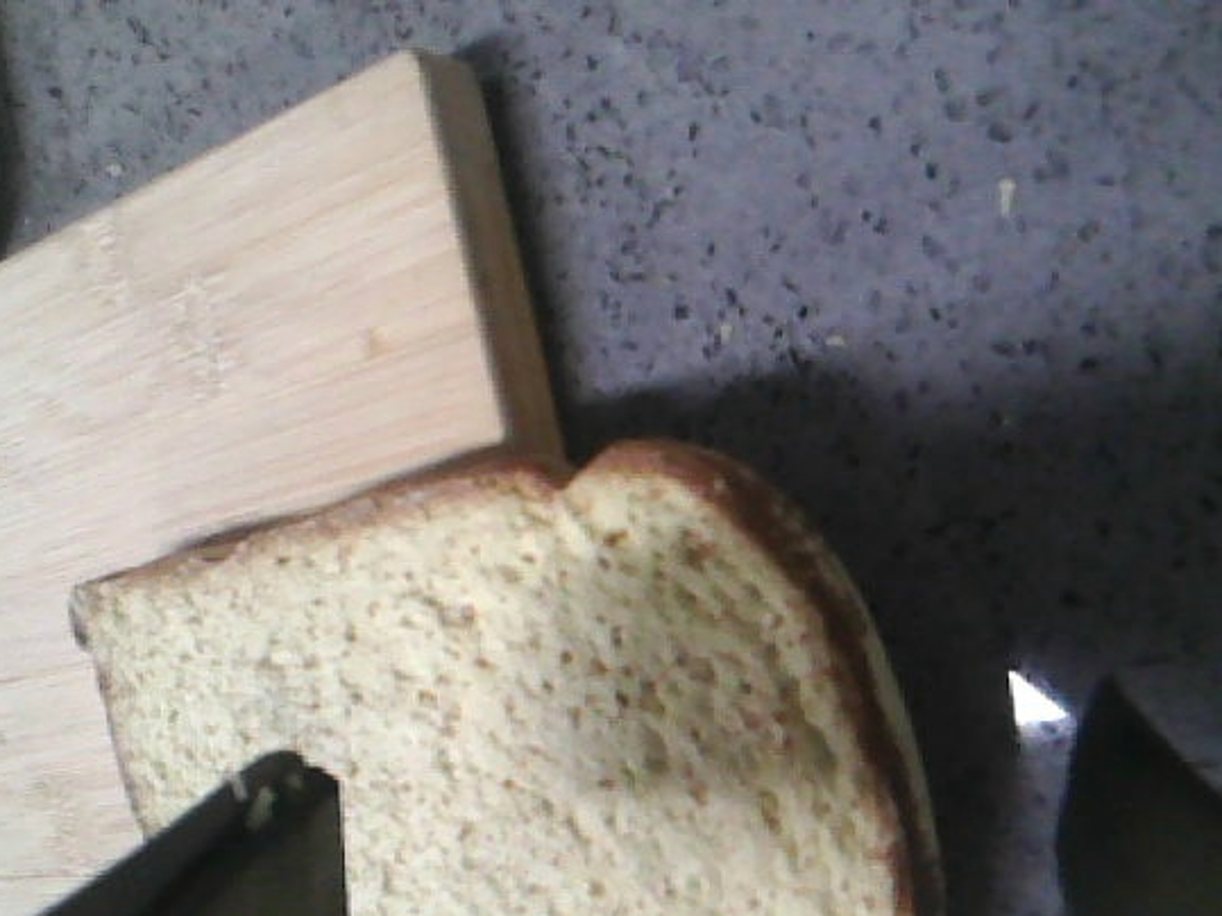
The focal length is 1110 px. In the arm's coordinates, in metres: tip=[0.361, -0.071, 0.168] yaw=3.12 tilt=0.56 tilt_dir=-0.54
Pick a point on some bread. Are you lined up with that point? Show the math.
Bread: pixel (595, 697)
Where the gripper would land: (814, 745)
Error right in the picture ≈ -0.032 m
Error up in the picture ≈ 0.003 m
Picture right, in the arm's axes = (cos(yaw), sin(yaw)) = (cos(3.12), sin(3.12)) = (-1.000, 0.022)
Picture up, in the arm's axes = (-sin(yaw), cos(yaw)) = (-0.022, -1.000)
Move = error right × picture right + error up × picture up = -0.032 × (-1.000, 0.022) + 0.003 × (-0.022, -1.000) = (0.032, -0.004) m
New position = tip + move = (0.361, -0.071) + (0.032, -0.004) = (0.393, -0.075) m
Length of the move = √(0.032² + (-0.004)²) = 0.032 m
Lined up (within 0.02 m)? 0.032 ≥ 0.02, so no
